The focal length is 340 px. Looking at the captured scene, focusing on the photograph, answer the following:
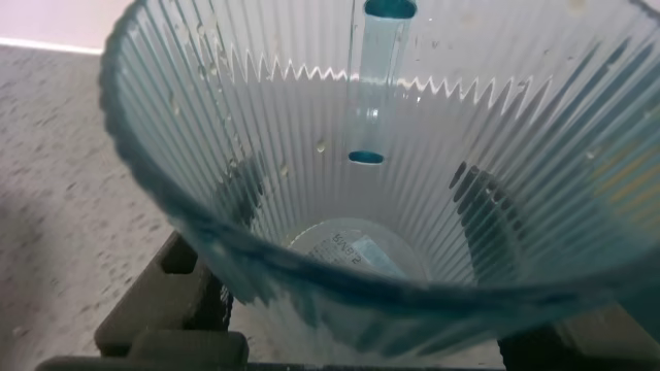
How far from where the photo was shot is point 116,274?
173mm

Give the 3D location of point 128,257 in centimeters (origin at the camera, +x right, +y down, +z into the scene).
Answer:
(-10.7, 3.6, 17.8)

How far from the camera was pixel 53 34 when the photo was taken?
10.14 inches

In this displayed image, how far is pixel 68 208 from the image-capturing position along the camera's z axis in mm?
191

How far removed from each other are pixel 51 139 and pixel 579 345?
284 millimetres

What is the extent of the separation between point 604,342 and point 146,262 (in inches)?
7.43

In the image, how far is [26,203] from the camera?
0.191 meters

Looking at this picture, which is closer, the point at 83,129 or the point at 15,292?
the point at 15,292

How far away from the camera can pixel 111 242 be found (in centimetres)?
18.2

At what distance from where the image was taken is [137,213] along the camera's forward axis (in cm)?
19.3

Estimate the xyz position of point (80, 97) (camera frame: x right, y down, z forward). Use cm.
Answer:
(-17.9, -6.7, 24.0)

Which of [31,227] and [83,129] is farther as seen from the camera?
[83,129]

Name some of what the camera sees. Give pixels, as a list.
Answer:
- cup (341, 215)

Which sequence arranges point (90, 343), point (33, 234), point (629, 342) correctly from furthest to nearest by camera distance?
point (33, 234) > point (90, 343) > point (629, 342)

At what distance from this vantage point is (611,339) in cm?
6.5

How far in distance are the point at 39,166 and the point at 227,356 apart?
0.221 m

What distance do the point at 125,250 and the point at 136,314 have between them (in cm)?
13.4

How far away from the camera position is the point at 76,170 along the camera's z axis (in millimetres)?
206
